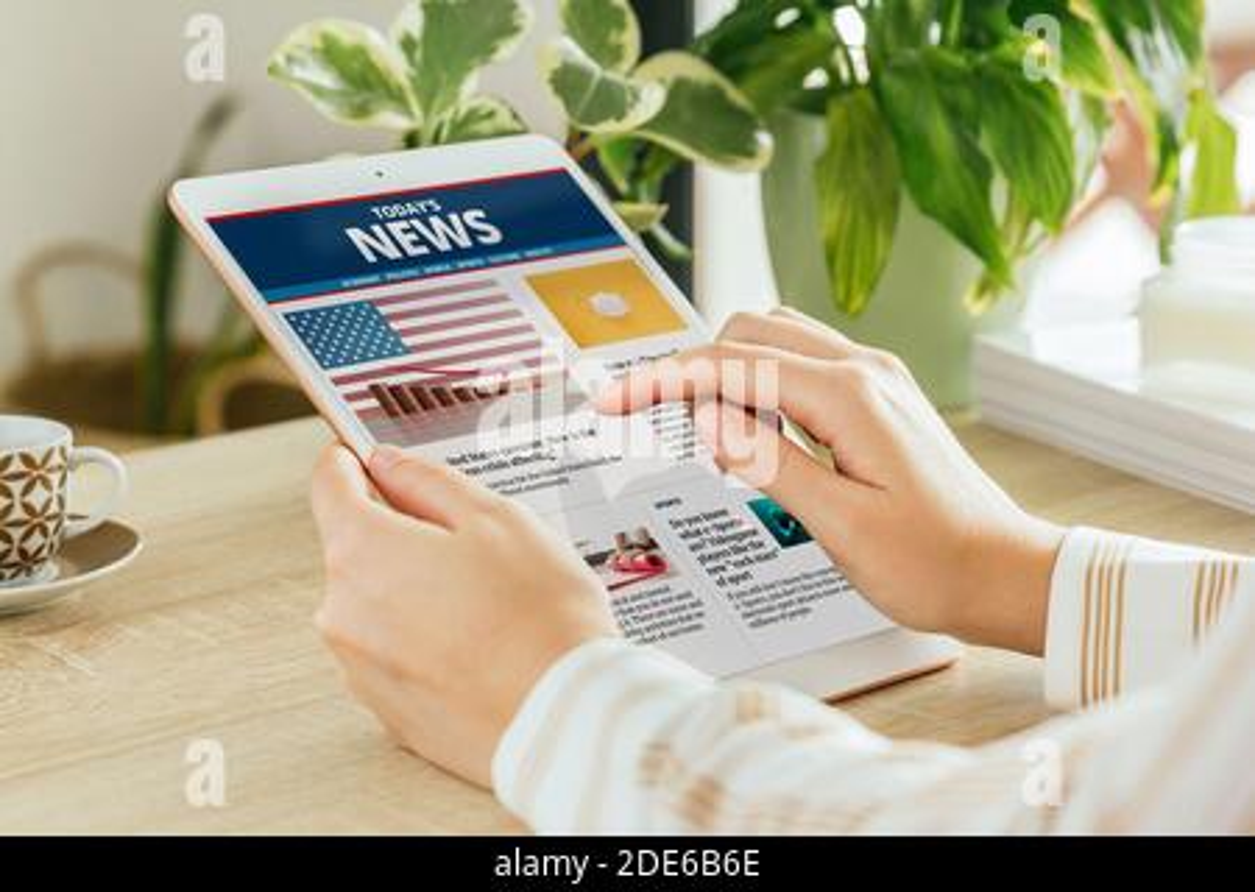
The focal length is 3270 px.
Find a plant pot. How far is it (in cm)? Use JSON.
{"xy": [904, 285], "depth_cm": 142.0}
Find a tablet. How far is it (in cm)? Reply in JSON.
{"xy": [517, 372], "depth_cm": 113.5}
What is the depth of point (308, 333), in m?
1.102
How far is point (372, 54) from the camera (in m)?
1.311
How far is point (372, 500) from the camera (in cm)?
102.2
